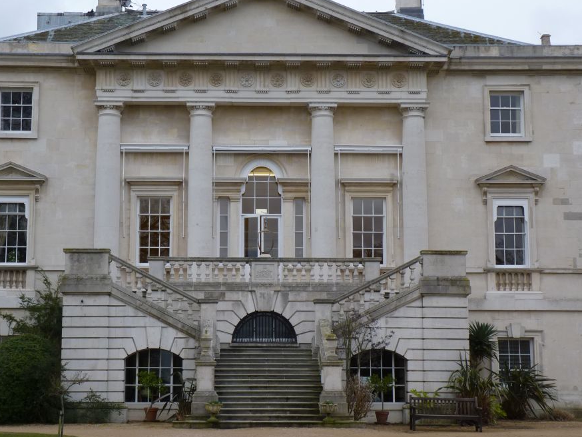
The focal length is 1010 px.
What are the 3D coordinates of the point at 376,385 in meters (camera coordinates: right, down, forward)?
(2.10, 4.09, 24.82)

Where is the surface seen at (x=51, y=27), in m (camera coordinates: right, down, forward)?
(-8.85, -7.05, 36.87)

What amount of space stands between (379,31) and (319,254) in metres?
6.91

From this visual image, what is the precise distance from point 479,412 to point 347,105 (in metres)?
10.9

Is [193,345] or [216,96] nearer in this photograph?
[193,345]

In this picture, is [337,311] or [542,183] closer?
[337,311]

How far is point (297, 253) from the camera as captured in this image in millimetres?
30379

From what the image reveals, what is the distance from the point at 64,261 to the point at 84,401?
6432 mm

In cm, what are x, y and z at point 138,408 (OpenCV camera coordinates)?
(-378, 473, 2500)

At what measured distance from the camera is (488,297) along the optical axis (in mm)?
29951

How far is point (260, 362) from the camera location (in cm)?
2478

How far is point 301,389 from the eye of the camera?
2360 cm

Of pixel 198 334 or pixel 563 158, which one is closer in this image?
pixel 198 334

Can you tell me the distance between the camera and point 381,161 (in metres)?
30.7

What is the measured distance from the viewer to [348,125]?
30890 mm

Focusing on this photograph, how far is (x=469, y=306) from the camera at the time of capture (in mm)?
29893

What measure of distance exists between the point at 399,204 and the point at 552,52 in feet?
22.1

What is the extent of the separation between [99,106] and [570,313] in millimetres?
15285

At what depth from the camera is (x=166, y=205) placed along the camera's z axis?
3046 centimetres

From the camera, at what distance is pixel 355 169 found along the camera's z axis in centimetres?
3063

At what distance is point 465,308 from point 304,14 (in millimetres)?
10738
